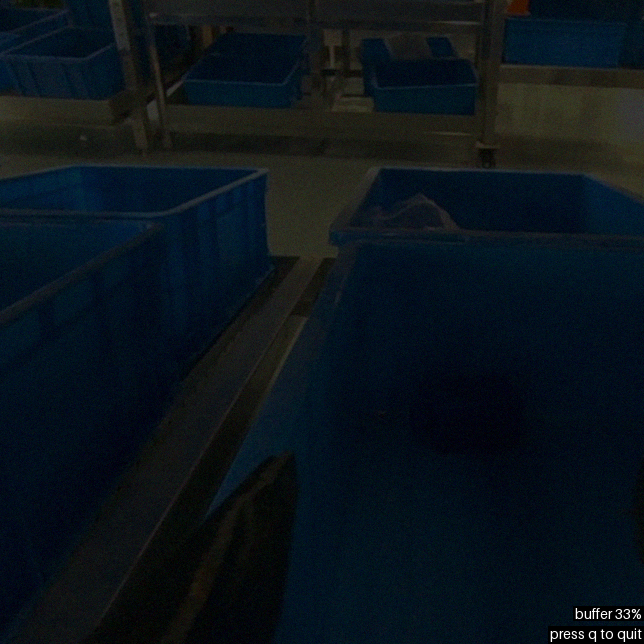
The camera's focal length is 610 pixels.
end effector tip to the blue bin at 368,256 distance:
40.8 centimetres
